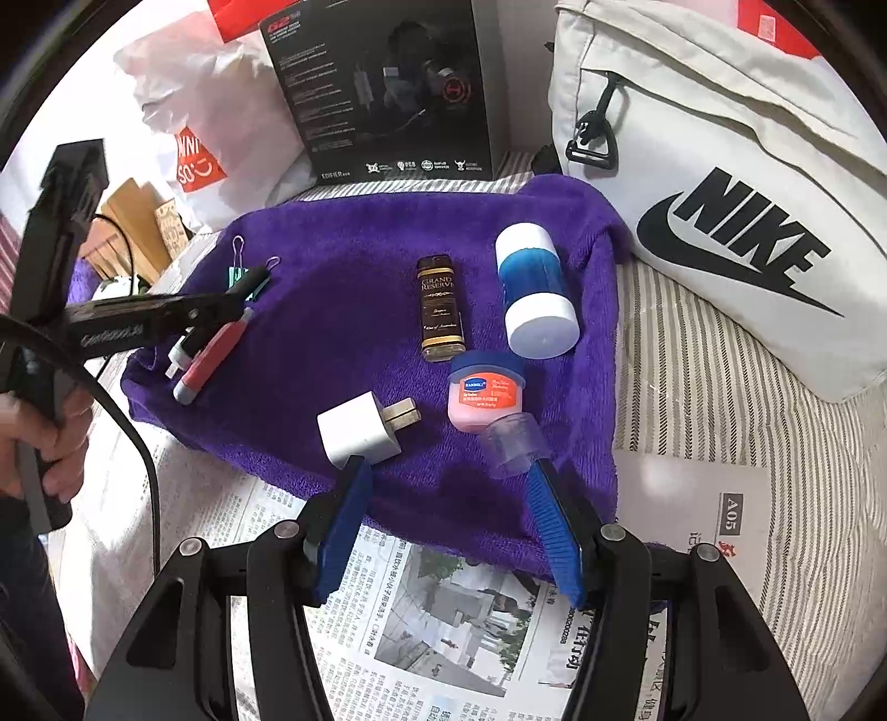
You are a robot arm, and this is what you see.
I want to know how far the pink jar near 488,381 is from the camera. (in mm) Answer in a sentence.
From the lens, the pink jar near 488,381 is about 149 mm away.
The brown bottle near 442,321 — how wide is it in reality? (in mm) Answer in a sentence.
To fit around the brown bottle near 442,321, the fingers should spread 21 mm.
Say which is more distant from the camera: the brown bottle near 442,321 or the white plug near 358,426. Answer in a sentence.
Comparing how far the brown bottle near 442,321 and the white plug near 358,426 are from the camera, the farther is the brown bottle.
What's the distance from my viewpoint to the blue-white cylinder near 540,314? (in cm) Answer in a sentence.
The blue-white cylinder near 540,314 is at a depth of 14.6 cm.
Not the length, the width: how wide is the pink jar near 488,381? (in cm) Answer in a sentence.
A grasp on the pink jar near 488,381 requires a jaw opening of about 3.3 cm.
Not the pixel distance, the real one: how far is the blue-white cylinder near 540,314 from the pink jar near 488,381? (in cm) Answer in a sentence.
In the real scene, the blue-white cylinder near 540,314 and the pink jar near 488,381 are separated by 3.8 cm, point to point.
